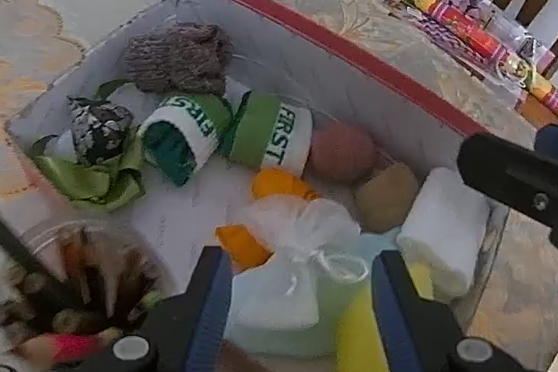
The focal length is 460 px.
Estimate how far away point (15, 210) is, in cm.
26.4
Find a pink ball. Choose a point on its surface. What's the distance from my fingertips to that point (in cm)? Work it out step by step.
Where the fingertips would meet: pixel (295, 262), depth ≈ 13.1 cm
Pink ball: pixel (344, 149), depth ≈ 29.3 cm
Ahead = object depth - fingertip depth = 29.3 - 13.1 = 16.2 cm
Right of the fingertips ≈ 3.0 cm
Down from the fingertips ≈ -3.0 cm
Straight-line distance = √(ahead² + right² + down²) = √(16.2² + 3.0² + (-3.0)²) = 16.7 cm
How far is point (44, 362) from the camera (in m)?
0.097
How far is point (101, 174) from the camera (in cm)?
27.0
